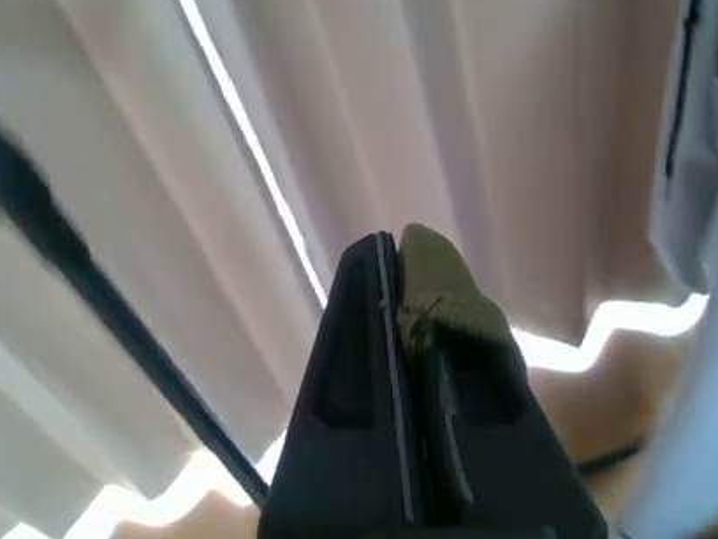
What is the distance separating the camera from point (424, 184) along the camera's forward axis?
2.074 ft

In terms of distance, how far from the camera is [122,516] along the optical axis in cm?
93.5

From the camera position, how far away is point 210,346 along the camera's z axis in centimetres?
70.3

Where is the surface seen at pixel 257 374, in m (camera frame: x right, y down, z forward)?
(-0.140, 0.143, 0.774)

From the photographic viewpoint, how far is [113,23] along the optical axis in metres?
0.45

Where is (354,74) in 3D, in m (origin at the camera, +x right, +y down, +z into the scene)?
(-0.005, -0.178, 0.522)

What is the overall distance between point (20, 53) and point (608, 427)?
35.98 inches

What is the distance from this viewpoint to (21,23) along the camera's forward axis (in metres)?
0.43

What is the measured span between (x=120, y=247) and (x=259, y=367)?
0.27m

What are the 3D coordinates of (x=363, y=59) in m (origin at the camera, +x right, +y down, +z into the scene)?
(0.003, -0.189, 0.512)

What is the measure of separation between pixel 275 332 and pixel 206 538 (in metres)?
0.42

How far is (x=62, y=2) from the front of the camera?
1.393 ft

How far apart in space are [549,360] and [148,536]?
0.73m

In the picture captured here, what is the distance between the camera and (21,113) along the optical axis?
1.536 feet

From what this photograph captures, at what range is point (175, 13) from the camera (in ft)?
1.47

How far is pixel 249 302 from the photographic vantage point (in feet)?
2.25
